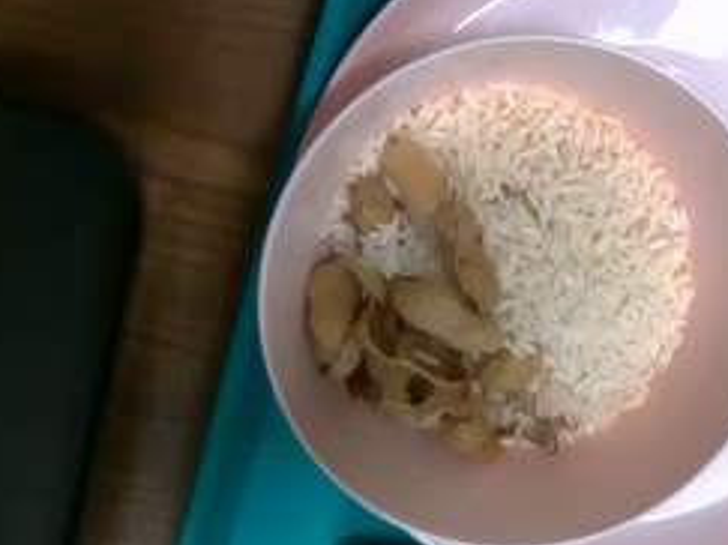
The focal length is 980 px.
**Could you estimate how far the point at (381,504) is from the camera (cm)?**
Its depth is about 22.6 cm.

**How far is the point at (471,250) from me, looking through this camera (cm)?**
Somewhere near 23.3 cm.

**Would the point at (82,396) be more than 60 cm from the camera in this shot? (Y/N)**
N.

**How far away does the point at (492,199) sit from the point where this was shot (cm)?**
About 24.1 cm.

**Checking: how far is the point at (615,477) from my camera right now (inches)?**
About 9.5 in from the camera.

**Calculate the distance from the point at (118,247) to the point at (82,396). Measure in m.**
Around 0.042 m.

